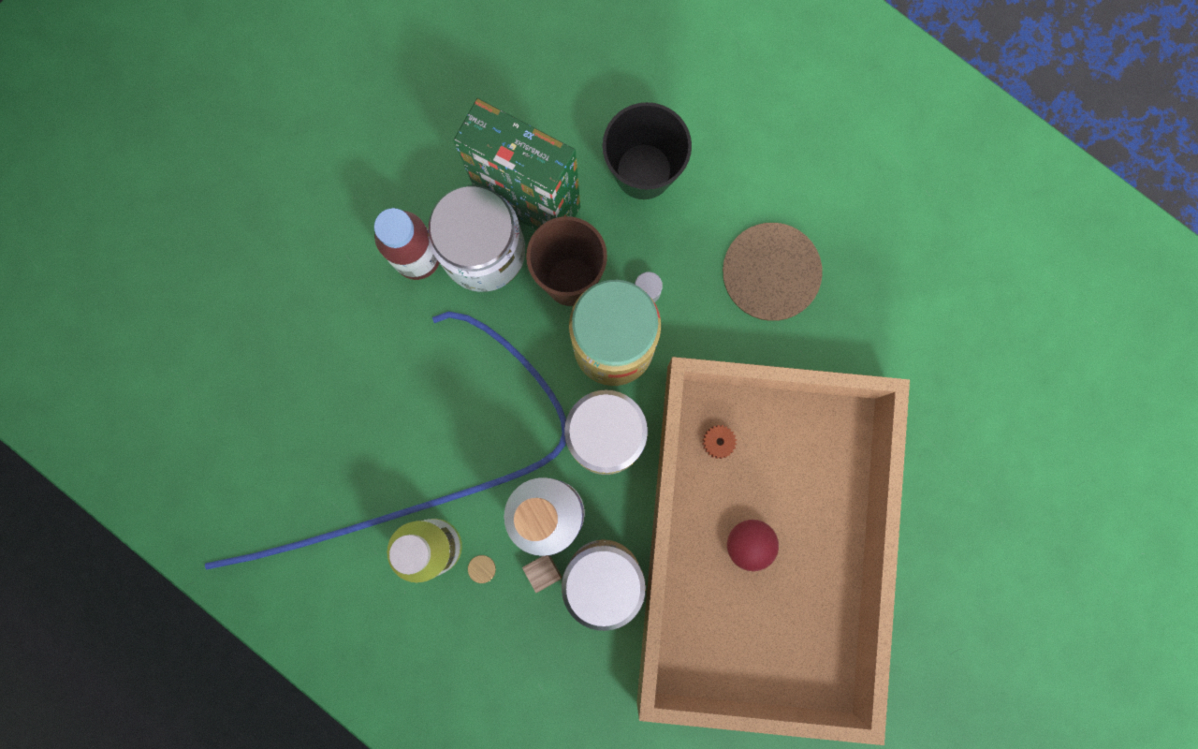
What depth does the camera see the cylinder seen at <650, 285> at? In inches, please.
39.9 inches
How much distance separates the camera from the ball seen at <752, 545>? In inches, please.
38.3 inches
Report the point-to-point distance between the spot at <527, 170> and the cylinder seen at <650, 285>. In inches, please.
7.5 inches
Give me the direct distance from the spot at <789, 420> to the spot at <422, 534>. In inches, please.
13.5 inches
